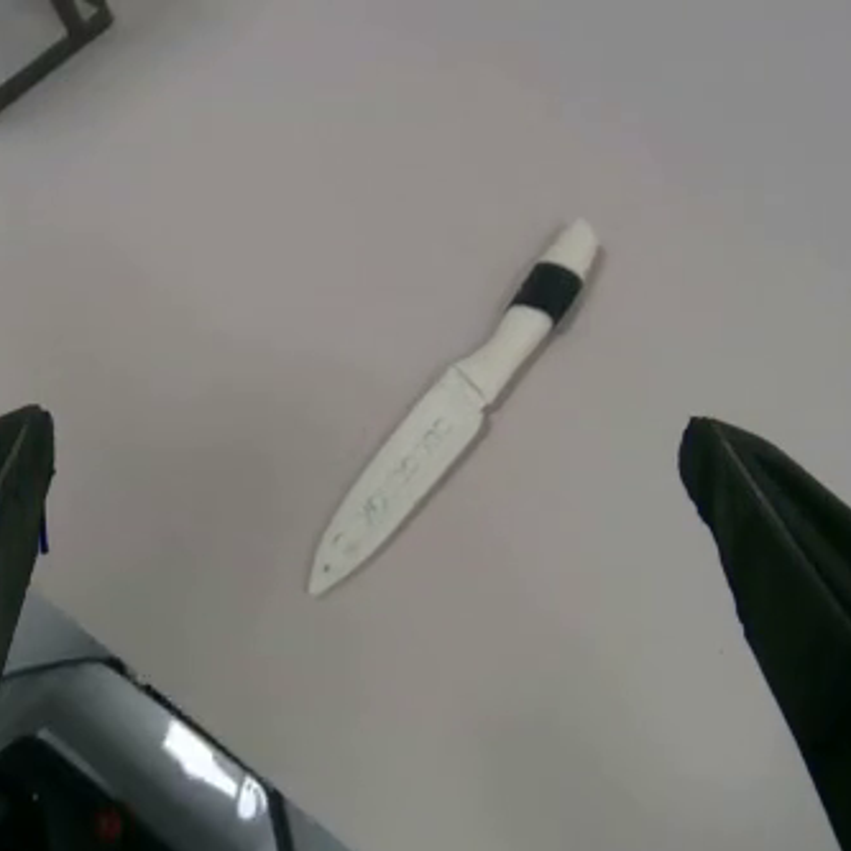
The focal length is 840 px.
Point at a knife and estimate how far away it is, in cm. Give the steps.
Pixel: (435, 433)
Edges: (307, 586), (597, 242)
Apparent size = sqrt((597 - 307)^2 + (586 - 242)^2) = 450 px
True size: about 18.9 cm
Distance = focal length * true size / apparent size = 840 * 18.9 / 450 = 35.3 cm
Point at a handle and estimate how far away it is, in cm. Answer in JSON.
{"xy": [555, 279], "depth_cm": 34.2}
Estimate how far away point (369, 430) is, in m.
0.34
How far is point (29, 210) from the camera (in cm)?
42.0
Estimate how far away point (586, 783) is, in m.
0.28
